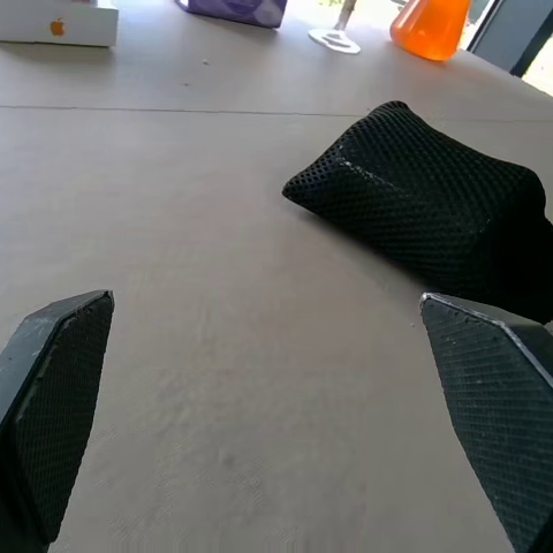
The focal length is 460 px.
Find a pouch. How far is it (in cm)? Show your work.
Location: (438, 212)
Endpoints: (415, 274), (479, 152)
Apparent span = sqrt((479 - 415)^2 + (274 - 152)^2) = 138 px
Real span ≈ 6.3 cm
Depth = focal length * real span / apparent span = 460 * 6.3 / 138 = 21.0 cm
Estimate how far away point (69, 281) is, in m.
0.16
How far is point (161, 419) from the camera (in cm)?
13.0
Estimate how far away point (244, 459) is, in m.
0.13
